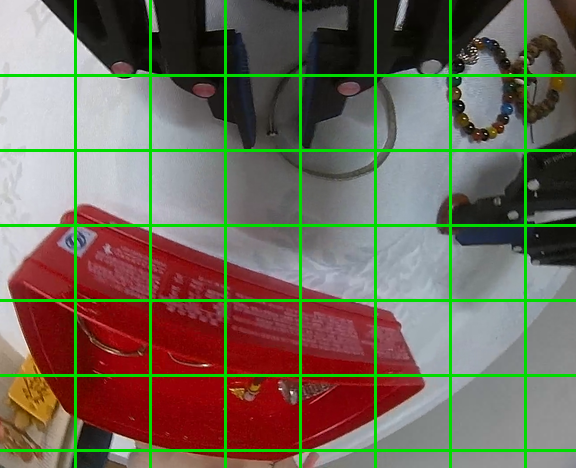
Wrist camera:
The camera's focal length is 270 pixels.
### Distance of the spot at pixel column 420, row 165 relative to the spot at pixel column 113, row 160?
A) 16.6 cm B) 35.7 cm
A)

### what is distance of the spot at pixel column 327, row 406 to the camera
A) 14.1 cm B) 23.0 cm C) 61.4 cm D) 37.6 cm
B)

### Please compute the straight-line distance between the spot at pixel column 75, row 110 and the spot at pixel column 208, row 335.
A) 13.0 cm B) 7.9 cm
A)

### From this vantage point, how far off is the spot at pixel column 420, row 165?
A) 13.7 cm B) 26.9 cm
A)

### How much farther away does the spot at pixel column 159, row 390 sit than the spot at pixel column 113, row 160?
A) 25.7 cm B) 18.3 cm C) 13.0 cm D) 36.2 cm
C)

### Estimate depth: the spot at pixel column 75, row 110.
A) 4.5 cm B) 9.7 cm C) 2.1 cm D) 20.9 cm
B)

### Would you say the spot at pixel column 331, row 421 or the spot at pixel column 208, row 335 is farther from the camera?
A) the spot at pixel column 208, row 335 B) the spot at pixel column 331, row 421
B)

